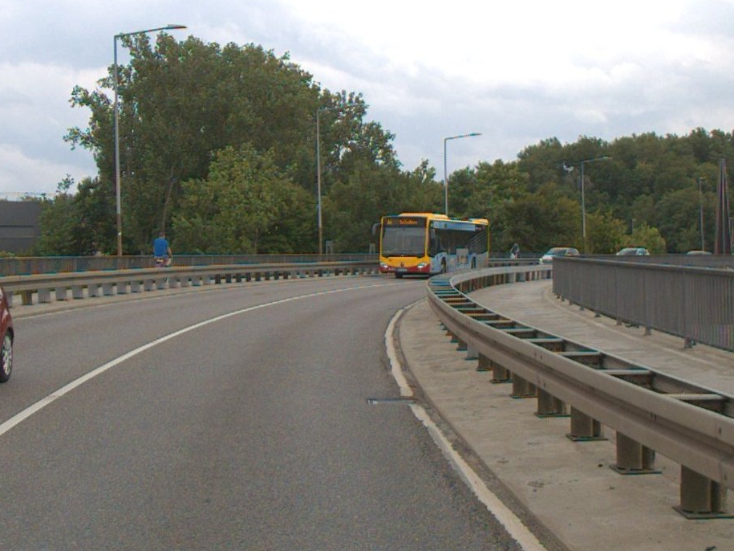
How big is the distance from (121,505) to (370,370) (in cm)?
869

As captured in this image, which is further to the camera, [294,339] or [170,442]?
[294,339]

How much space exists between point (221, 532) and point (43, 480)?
6.16ft

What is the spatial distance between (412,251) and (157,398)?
170 feet

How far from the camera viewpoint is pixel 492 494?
8.06 meters

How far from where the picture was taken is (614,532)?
6812mm

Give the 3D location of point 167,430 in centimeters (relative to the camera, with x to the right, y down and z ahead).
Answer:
(-161, 120, 1041)

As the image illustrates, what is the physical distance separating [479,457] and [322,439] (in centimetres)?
141

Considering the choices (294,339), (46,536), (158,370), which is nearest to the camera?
(46,536)

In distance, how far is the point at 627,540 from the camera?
664cm

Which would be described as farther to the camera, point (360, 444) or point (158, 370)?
point (158, 370)

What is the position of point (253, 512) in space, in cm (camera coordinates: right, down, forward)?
(-64, 128, 737)

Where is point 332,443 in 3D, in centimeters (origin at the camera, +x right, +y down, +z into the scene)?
(-27, 124, 1007)

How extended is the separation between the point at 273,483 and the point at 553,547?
7.53ft

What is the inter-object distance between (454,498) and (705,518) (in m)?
1.62

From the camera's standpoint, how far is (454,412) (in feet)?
37.9

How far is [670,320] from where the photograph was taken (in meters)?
18.4

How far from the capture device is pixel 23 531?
6671 mm

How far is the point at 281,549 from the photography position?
656 centimetres

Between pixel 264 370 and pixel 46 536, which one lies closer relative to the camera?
pixel 46 536

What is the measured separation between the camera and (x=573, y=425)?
10.3 metres

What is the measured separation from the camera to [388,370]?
15.9 meters

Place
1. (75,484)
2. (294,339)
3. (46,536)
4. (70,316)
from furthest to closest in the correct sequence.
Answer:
(70,316)
(294,339)
(75,484)
(46,536)
